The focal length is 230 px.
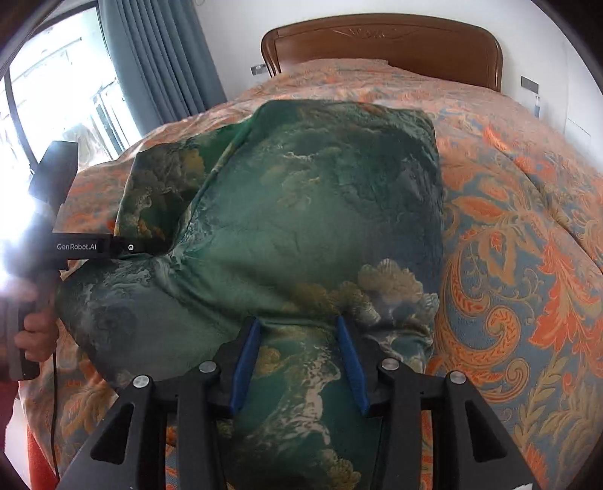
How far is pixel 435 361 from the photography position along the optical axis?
0.328ft

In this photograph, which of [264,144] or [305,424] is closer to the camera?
[305,424]

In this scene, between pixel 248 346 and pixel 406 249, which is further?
pixel 406 249

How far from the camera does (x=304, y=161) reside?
126 millimetres

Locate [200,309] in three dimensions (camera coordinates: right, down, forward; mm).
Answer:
(-49, 25, 111)

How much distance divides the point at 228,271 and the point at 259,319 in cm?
2.8

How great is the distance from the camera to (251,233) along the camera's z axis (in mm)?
115

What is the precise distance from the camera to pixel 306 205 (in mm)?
115

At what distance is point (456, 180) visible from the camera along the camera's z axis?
0.631 ft

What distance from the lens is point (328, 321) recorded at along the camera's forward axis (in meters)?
0.105

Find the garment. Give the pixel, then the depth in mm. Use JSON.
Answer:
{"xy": [302, 211], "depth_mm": 114}

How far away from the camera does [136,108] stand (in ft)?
3.848

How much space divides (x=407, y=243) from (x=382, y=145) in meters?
0.066

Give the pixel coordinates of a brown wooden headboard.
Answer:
(384, 49)

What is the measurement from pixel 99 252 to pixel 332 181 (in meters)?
0.157

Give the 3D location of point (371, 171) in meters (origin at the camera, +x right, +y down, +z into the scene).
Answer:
(0.043, -0.051, 0.122)

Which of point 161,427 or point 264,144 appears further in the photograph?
point 264,144

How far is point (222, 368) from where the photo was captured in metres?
0.075

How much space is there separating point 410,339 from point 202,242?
12.1cm
